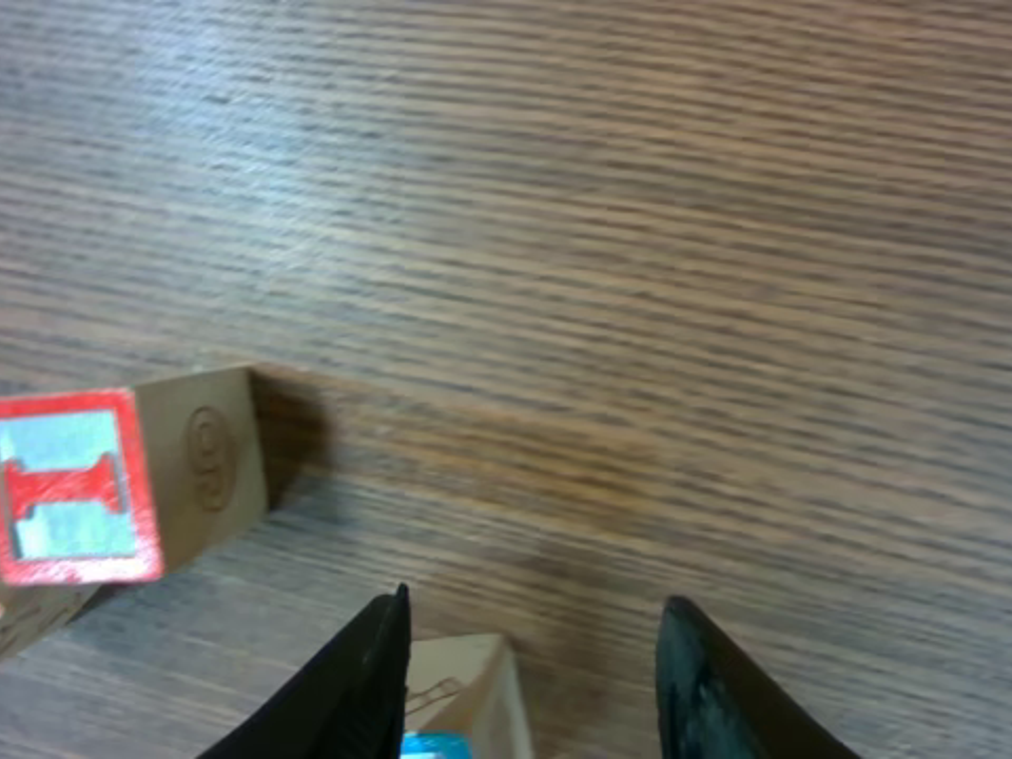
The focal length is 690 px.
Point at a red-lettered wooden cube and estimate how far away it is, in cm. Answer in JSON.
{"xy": [121, 471], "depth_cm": 10.1}
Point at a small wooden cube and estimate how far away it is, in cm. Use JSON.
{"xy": [448, 665], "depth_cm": 12.0}
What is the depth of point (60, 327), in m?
0.135
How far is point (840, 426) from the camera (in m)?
0.114
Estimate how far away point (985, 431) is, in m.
0.110
